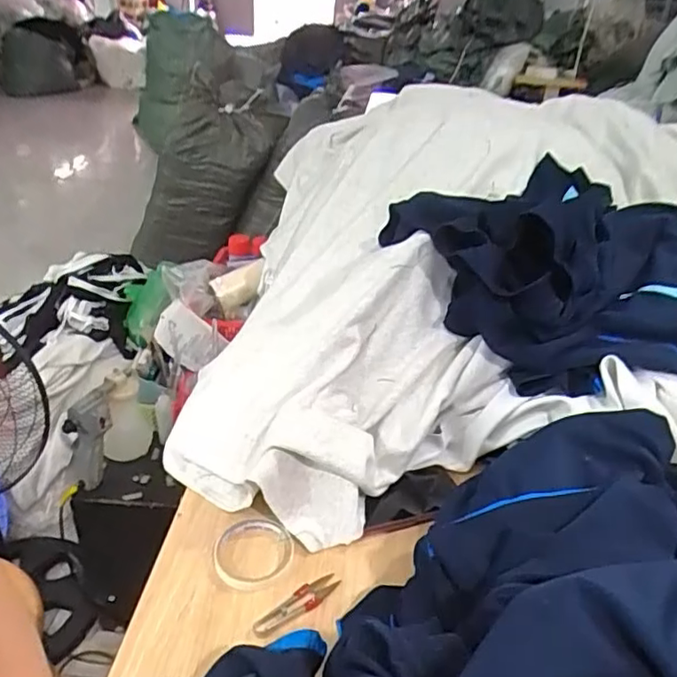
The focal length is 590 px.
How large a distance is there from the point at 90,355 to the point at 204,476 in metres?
1.083

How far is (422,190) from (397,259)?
0.141 m

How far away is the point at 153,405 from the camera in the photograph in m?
1.267

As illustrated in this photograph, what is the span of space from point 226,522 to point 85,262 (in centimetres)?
146.2

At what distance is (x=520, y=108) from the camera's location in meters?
1.240

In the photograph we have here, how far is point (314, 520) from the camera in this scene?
2.225 ft

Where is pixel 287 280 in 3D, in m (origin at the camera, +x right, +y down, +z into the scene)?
(-0.089, -0.101, 1.037)

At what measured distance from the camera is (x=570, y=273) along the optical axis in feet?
2.372

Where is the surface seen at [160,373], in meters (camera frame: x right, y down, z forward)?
(-0.394, 0.077, 1.306)

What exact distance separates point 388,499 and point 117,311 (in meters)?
1.255

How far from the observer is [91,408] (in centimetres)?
111.2

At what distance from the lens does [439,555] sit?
508 millimetres

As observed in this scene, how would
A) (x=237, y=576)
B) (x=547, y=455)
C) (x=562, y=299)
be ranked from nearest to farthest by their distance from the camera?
(x=547, y=455), (x=237, y=576), (x=562, y=299)

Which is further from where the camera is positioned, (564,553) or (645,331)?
(645,331)

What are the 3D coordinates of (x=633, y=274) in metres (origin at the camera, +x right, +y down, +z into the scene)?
(0.400, -0.087, 0.800)

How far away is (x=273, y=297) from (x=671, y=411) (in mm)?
632

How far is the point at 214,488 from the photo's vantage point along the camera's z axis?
730mm

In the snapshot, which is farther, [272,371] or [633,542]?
[272,371]

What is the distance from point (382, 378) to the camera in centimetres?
78.5

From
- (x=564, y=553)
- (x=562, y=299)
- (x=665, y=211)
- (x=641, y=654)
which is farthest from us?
(x=665, y=211)

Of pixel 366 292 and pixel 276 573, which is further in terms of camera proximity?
pixel 366 292

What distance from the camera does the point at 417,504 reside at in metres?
0.803

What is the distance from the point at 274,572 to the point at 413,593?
16.7cm
